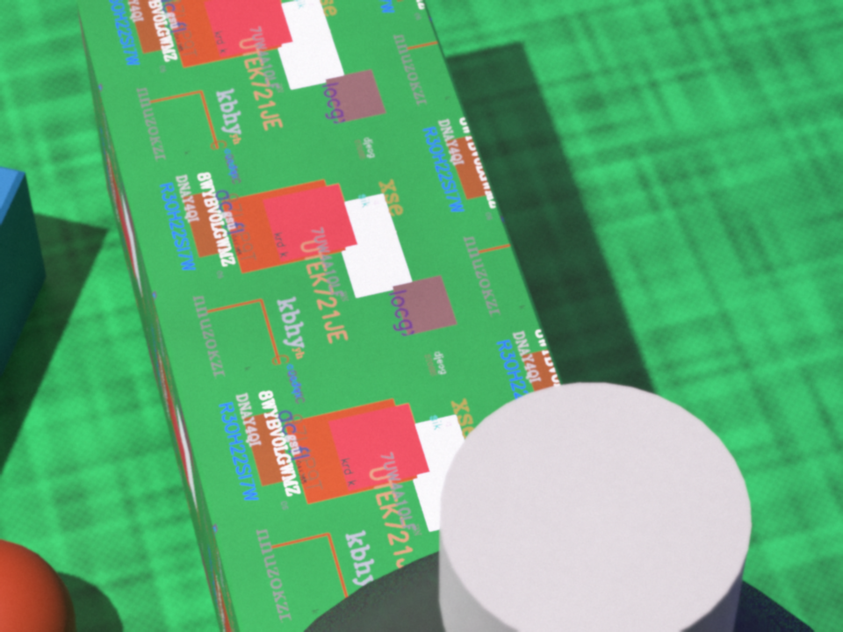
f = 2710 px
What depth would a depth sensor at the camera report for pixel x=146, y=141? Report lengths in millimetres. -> 594
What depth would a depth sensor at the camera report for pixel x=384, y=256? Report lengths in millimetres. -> 575
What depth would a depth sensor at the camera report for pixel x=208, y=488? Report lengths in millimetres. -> 542
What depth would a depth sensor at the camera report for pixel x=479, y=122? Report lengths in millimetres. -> 689
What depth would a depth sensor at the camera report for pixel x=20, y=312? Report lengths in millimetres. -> 647
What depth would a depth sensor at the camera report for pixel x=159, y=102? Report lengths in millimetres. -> 600
